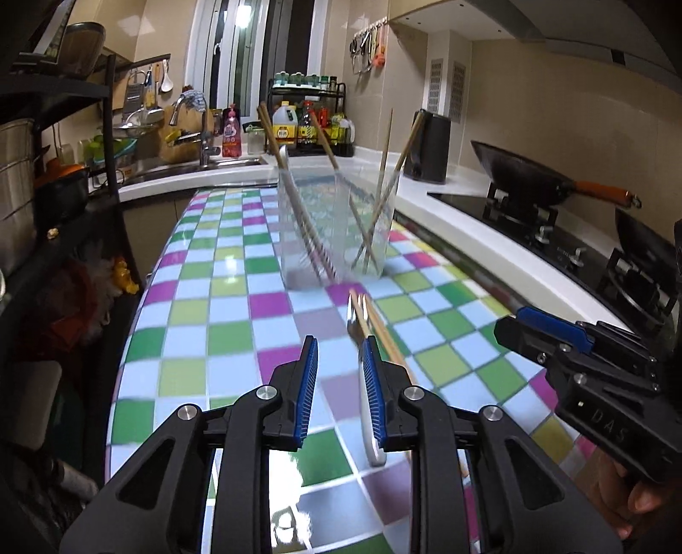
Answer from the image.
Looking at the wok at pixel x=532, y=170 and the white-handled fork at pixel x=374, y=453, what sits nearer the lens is the white-handled fork.
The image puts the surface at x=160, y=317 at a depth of 25.4 centimetres.
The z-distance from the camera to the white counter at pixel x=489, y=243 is 39.0 centimetres.
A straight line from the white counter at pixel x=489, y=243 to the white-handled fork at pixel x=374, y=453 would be 37.3 centimetres long.
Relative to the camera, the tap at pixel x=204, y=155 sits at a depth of 102.7 centimetres.
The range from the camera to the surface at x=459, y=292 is 35.0 centimetres.
